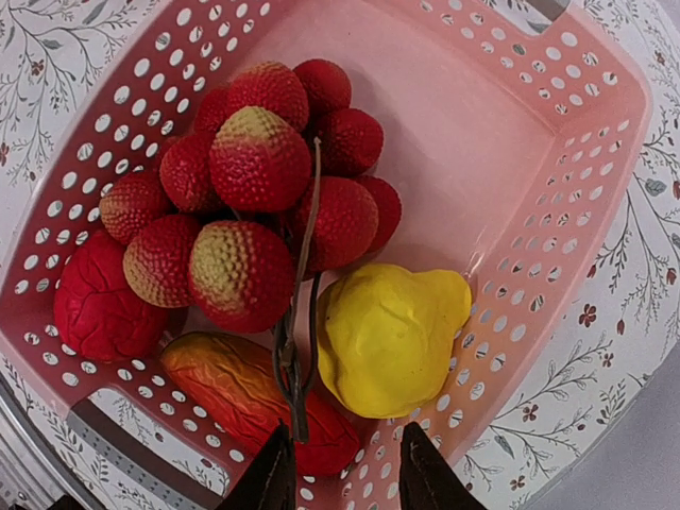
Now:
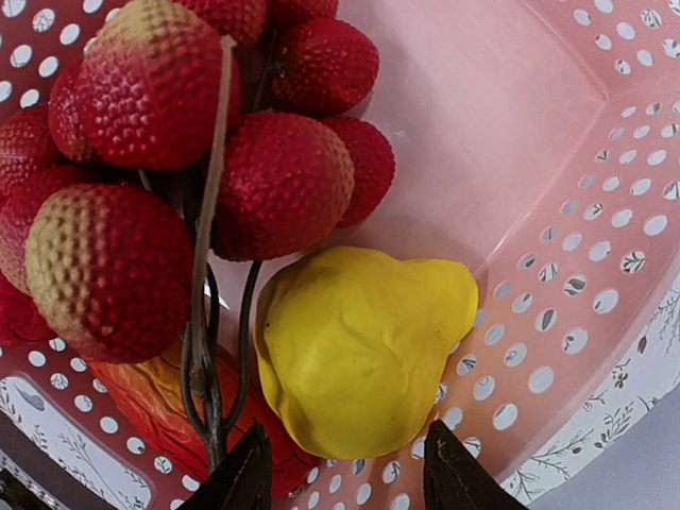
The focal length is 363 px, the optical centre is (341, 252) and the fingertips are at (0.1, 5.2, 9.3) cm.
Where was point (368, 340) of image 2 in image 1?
[399, 315]
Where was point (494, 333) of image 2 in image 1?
[485, 315]
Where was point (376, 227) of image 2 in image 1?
[393, 253]
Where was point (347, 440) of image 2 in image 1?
[390, 390]
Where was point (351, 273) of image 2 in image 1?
[382, 277]
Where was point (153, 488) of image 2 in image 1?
[230, 473]
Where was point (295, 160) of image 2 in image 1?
[347, 204]
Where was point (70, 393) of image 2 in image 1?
[155, 401]
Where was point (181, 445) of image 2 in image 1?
[258, 427]
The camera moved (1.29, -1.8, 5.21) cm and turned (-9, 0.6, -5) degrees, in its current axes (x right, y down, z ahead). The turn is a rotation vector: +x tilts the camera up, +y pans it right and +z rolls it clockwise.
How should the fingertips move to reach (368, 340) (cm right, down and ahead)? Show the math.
Match in image 1: (399, 315)
Lens distortion: small
Without the rotation = (399, 315) rotated by (9, -0.6, 5) degrees = (391, 262)
Shift in y = 262 - 340 = -78 px
Pixels from centre = 262 - 252 = 10 px
Depth = (focal length * move down - pixels from centre * move ahead) / shift = (363 * (-1.8) - 10 * 5.21) / (-78) = (-653.4 - 52.1) / (-78) = -705.5 / (-78) = 9.0 cm
Right of the camera = (x - centre x) * depth / focal length = (368 - 341) * 9.0 / 363 = 0.7 cm
Down from the camera = (y - centre y) * depth / focal length = (340 - 252) * 9.0 / 363 = 2.2 cm
Offset = (right, down, depth) - fingertips = (0.7, 2.2, 9.0) - (0.1, 5.2, 9.3) = (0.6, -3.0, -0.3) cm
Would closing now pinch that exact spot? no
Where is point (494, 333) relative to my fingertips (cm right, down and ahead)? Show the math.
Match in image 1: (485, 315)
Lens distortion: noticeable, but triangulation still works here
Without the rotation = (485, 315) rotated by (9, -0.6, 5) degrees = (475, 269)
Shift in y = 269 - 333 = -64 px
Pixels from centre = 269 - 252 = 17 px
Depth = (focal length * move down - pixels from centre * move ahead) / shift = (363 * (-1.8) - 17 * 5.21) / (-64) = (-653.4 - 88.57) / (-64) = -741.97 / (-64) = 11.6 cm
Right of the camera ≈ 5.3 cm
Down from the camera ≈ 2.8 cm
Offset = (right, down, depth) - fingertips = (5.3, 2.8, 11.6) - (0.1, 5.2, 9.3) = (5.2, -2.4, 2.3) cm
Would closing now pinch that exact spot? no
